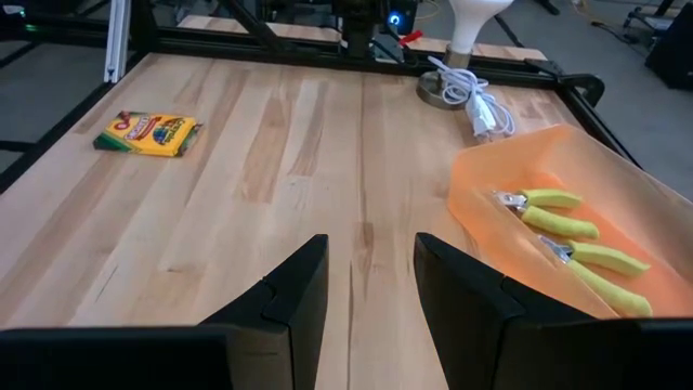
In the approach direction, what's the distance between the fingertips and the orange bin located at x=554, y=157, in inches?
12.9 in
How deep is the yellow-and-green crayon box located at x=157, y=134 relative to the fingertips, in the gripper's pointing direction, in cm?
33.2 cm
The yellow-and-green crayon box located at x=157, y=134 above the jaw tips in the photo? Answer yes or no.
Yes
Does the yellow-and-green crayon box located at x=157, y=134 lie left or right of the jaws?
Left
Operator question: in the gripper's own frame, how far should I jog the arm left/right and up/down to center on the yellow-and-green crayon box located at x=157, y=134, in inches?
Left: 9.5 in, down: 1.2 in
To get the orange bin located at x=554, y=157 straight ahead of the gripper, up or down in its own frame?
Down
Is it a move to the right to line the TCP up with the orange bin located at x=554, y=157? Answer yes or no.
Yes
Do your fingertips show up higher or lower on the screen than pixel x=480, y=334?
Higher
